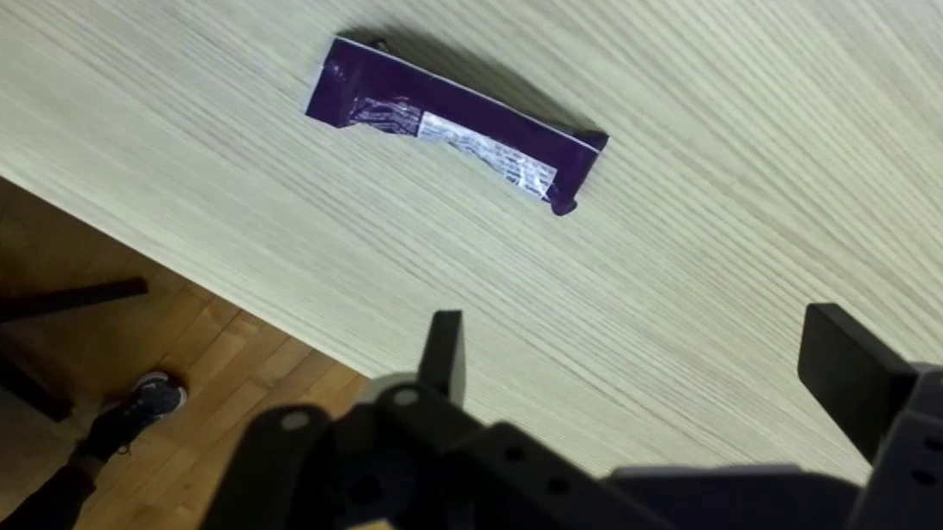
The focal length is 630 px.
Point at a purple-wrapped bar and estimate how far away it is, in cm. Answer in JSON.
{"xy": [458, 123], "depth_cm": 29.2}
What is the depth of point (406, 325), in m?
0.395
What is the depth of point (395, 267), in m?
0.372
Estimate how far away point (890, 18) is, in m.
0.284
